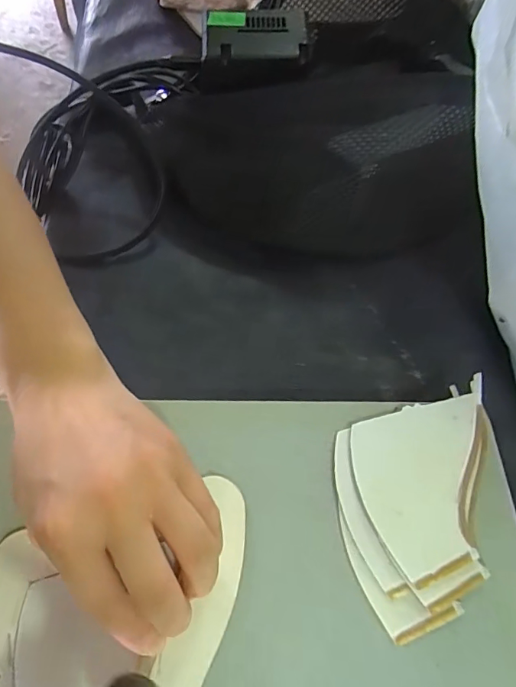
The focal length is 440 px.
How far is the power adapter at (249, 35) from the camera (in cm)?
30.7
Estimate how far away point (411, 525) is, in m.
0.23
